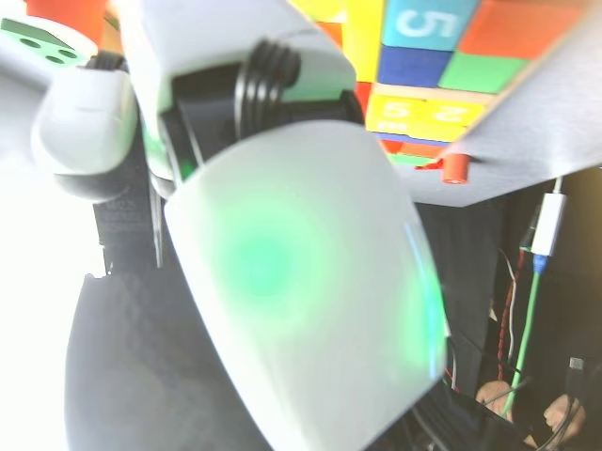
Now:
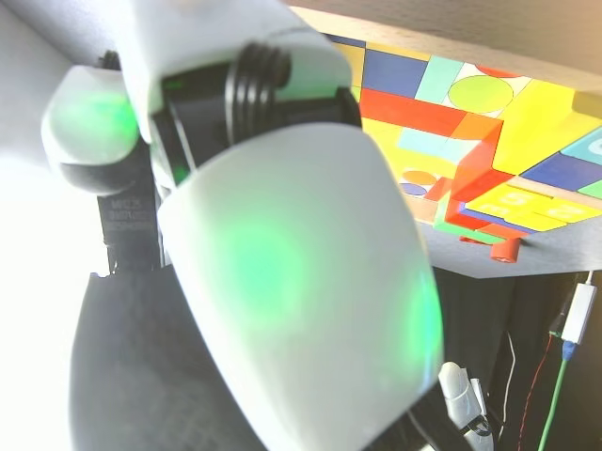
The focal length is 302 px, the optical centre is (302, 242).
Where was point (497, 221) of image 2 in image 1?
[405, 139]
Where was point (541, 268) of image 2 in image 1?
[508, 185]
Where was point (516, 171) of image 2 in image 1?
[371, 77]
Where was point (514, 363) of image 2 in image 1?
[514, 286]
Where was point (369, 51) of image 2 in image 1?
out of view
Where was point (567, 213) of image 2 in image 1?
[454, 115]
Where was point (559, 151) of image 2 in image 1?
[382, 44]
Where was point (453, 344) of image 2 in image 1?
[449, 276]
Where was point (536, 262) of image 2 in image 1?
[500, 179]
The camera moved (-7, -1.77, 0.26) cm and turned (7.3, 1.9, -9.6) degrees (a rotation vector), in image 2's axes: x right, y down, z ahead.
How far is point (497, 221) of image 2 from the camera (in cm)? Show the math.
Same point in image 1: (405, 139)
Lens distortion: small
Corrected for the turn = (405, 139) rotated by (-7.3, -1.9, 9.6) degrees = (403, 198)
Shift in x = 403 - 497 = -94 px
Pixels from centre = 403 - 302 = 101 px
Depth = (focal length × move right - pixels from centre × move ahead) / shift = (302 × (-7) - 101 × 0.26) / (-94) = (-2114 - 26.26) / (-94) = -2140.26 / (-94) = 22.8 cm
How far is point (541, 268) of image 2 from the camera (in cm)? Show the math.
Same point in image 1: (508, 185)
Lens distortion: too large to triangulate
Depth by eye ≈ 44.0 cm
